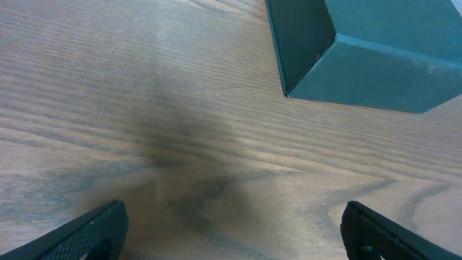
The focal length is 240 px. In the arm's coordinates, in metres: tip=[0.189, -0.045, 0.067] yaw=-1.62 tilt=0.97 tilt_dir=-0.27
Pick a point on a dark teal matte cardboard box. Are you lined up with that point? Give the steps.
Dark teal matte cardboard box: pixel (369, 51)
Where the gripper would land, going straight down: (194, 229)
Offset right in the image ~ 0.120 m
Offset up in the image ~ 0.132 m
Image right, in the arm's axes = (cos(yaw), sin(yaw)) = (cos(-1.62), sin(-1.62)) = (-0.049, -0.999)
Image up, in the arm's axes = (-sin(yaw), cos(yaw)) = (0.999, -0.049)
Move = offset right * image right + offset up * image up = 0.120 * (-0.049, -0.999) + 0.132 * (0.999, -0.049) = (0.126, -0.126) m
Goal = tip + move = (0.189, -0.045) + (0.126, -0.126) = (0.315, -0.171) m
Distance to move = sqrt(0.126**2 + (-0.126)**2) = 0.178 m
Lined up (within 0.02 m)? 0.178 >= 0.02, so no
